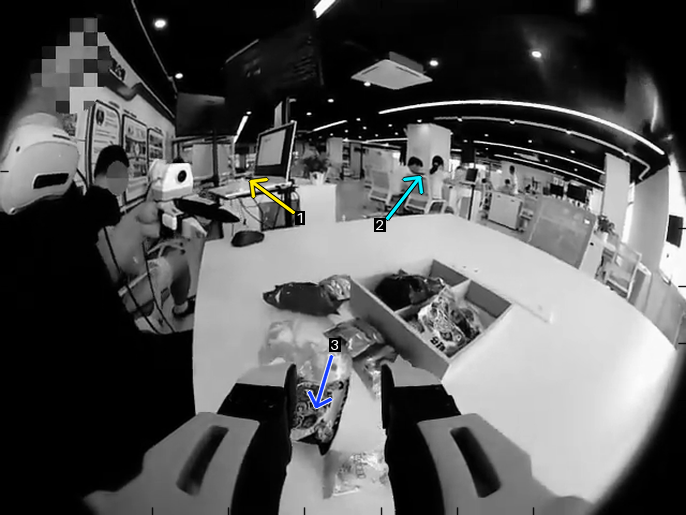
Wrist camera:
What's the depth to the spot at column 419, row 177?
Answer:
2869 mm
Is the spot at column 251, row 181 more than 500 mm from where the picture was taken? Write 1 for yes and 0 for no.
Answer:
1
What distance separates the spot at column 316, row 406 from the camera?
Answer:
180 mm
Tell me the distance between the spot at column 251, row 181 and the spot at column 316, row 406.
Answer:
945 mm
